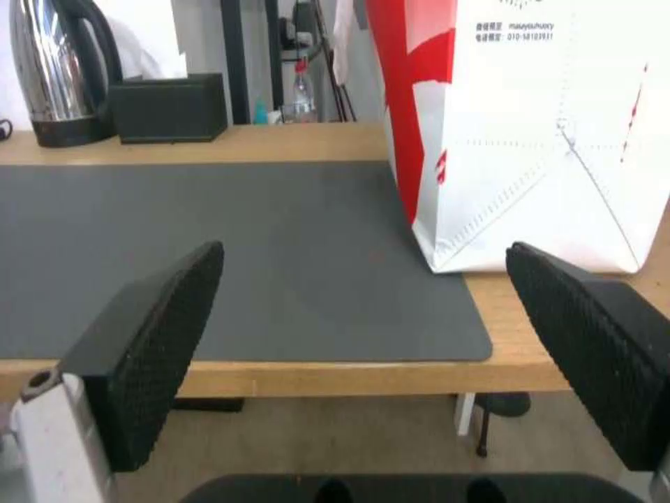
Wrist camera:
How do pixel x=182, y=423 and pixel x=246, y=100 compare, which is closer to the camera? Answer: pixel x=246, y=100
What's the depth of pixel x=218, y=330 in this frame? Answer: roughly 260 mm
Pixel x=534, y=61 nearer to the lens than pixel x=168, y=77? Answer: yep
